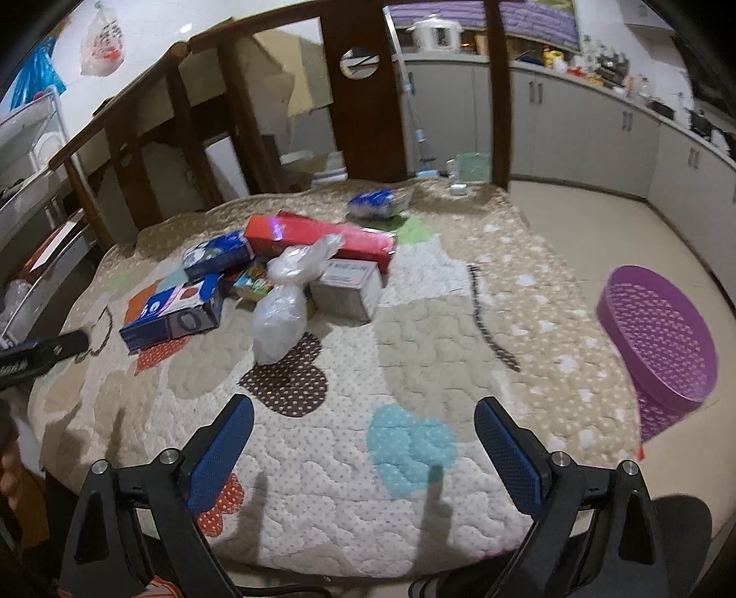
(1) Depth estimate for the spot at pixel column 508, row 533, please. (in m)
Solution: 0.117
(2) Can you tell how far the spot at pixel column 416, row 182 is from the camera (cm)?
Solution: 37.6
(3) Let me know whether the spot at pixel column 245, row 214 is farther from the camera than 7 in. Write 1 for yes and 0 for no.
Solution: 1
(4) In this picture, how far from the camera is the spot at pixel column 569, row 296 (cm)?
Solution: 20.2
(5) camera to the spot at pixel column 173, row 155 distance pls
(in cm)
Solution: 90.9
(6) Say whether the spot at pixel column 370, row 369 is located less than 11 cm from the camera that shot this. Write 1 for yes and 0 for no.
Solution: 0
